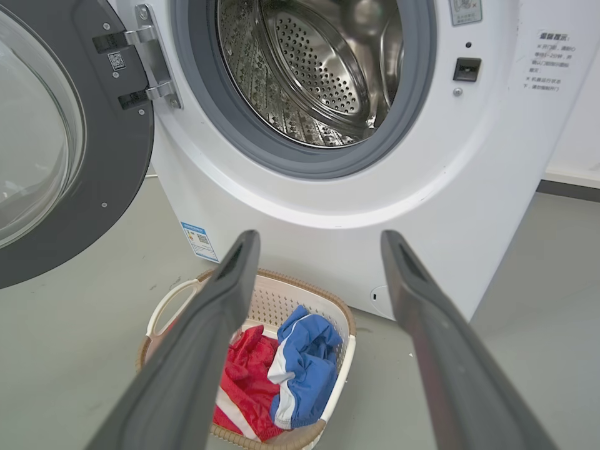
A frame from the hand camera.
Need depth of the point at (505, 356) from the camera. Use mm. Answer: Approximately 546 millimetres.
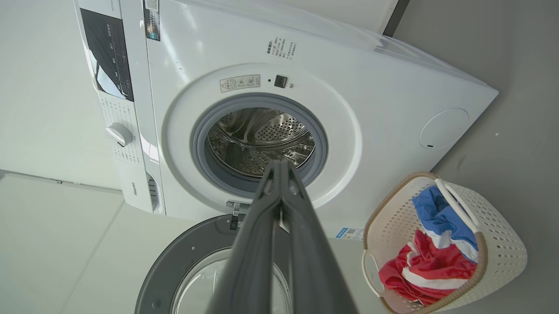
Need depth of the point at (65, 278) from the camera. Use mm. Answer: Approximately 1033 millimetres.
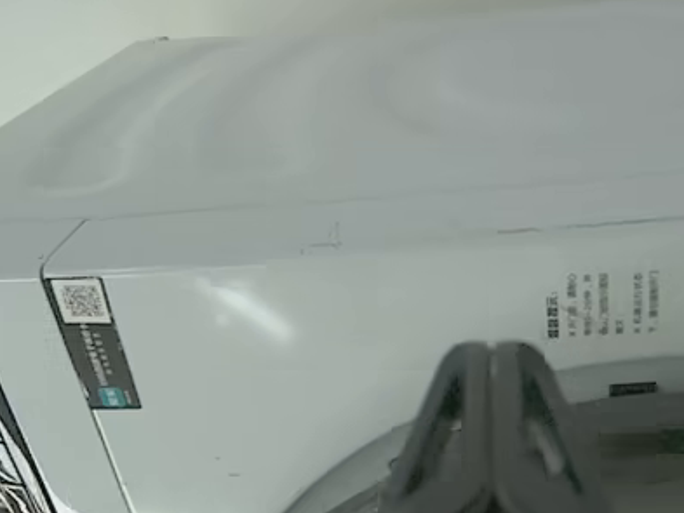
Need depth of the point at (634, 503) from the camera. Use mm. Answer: Approximately 332 millimetres.
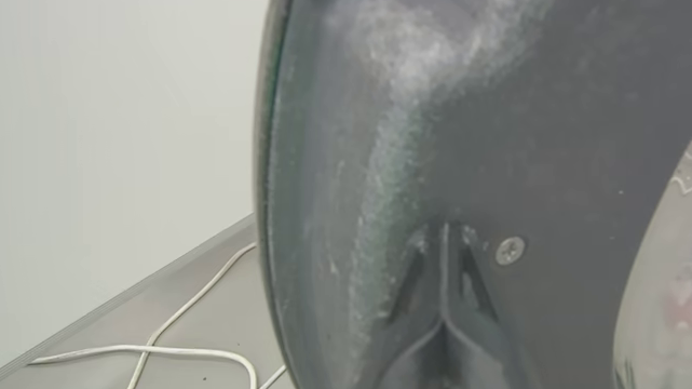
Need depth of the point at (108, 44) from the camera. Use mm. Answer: Approximately 695 millimetres.
